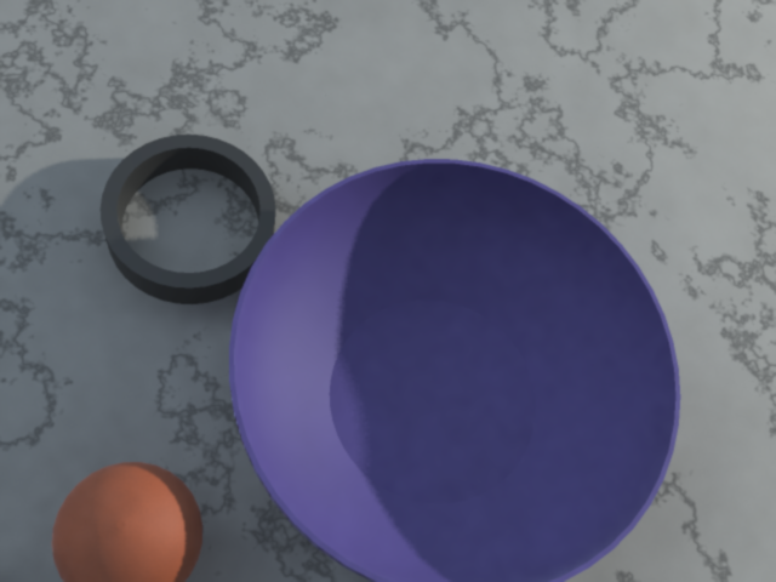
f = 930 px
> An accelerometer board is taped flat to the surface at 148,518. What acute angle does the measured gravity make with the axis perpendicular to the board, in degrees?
~22°.
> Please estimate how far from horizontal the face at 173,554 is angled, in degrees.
~49°.
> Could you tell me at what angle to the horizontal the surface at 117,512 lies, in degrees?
~9°.
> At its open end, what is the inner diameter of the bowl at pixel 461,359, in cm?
~21.6 centimetres.
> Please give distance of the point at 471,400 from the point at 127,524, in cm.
~19.6 centimetres.
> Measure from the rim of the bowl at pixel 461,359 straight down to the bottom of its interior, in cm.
~6.7 centimetres.
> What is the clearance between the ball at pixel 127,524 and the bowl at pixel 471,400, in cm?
~3.1 centimetres.
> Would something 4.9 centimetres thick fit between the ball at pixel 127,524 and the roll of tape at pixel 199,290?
Yes.
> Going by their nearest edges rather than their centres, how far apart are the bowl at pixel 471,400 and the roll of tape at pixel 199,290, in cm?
~2.2 centimetres.
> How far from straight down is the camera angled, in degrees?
~24°.
